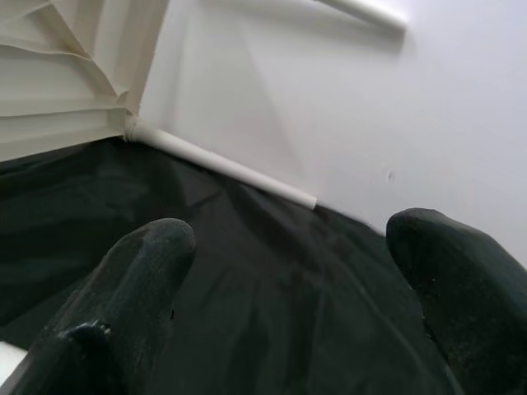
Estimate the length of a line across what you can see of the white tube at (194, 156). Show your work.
Real size: about 35.8 cm
Endpoints: (126, 126), (311, 208)
Size in pixels = sqrt((311 - 126)^2 + (208 - 126)^2) = 202 px
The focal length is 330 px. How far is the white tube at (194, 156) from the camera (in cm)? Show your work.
Depth = focal length * real size / size in pixels = 330 * 35.8 / 202 = 58.5 cm
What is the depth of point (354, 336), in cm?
30.0
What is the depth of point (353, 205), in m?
0.594
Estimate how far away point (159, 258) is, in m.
0.073
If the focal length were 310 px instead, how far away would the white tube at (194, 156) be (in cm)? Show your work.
Depth = focal length * real size / size in pixels = 310 * 35.8 / 202 = 54.9 cm
